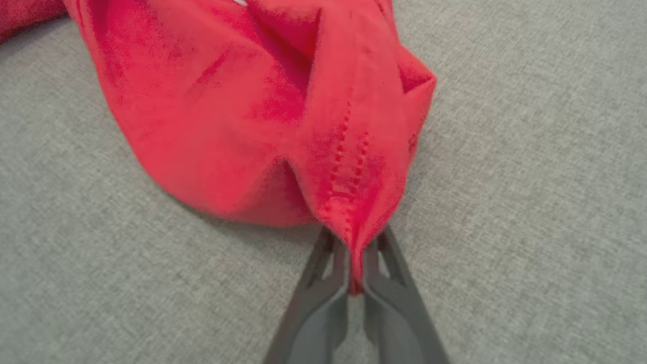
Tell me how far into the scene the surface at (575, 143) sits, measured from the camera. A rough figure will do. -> 13 centimetres
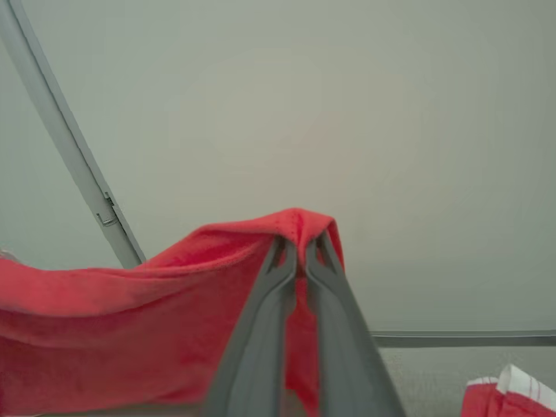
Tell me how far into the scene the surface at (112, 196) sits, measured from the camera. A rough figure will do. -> 60 centimetres
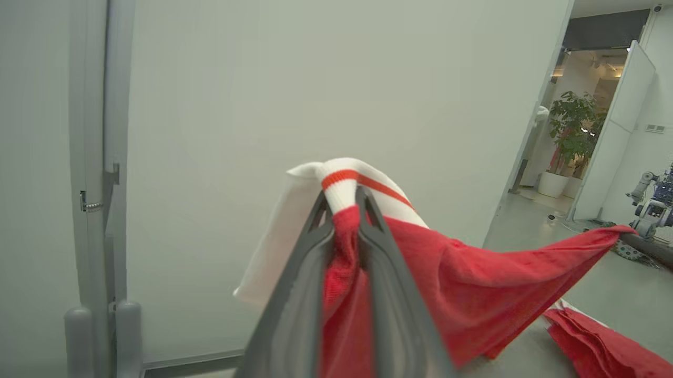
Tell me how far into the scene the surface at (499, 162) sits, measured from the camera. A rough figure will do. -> 72 centimetres
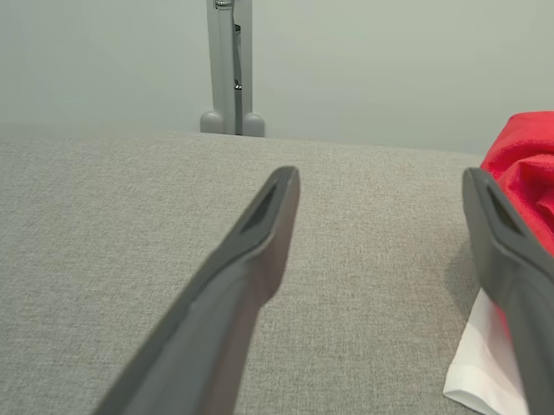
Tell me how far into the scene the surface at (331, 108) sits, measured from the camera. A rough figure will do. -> 71 centimetres
